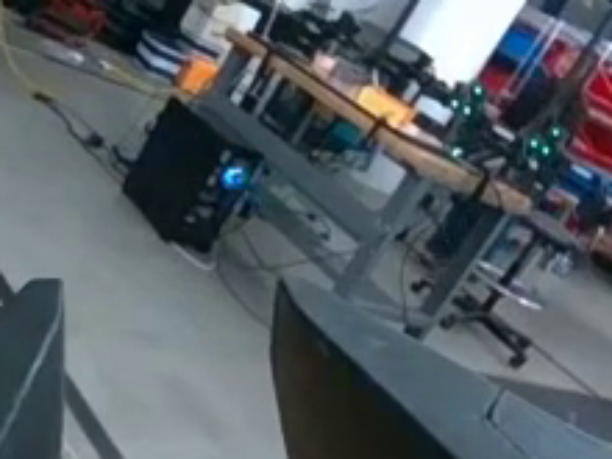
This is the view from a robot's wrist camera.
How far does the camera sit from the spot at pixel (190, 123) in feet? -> 12
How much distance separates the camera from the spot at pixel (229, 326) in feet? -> 11
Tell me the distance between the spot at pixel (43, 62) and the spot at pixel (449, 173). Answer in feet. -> 9
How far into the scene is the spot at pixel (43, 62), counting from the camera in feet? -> 17
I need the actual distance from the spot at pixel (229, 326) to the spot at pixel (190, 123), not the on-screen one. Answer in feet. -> 3
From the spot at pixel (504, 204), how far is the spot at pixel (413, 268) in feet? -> 2
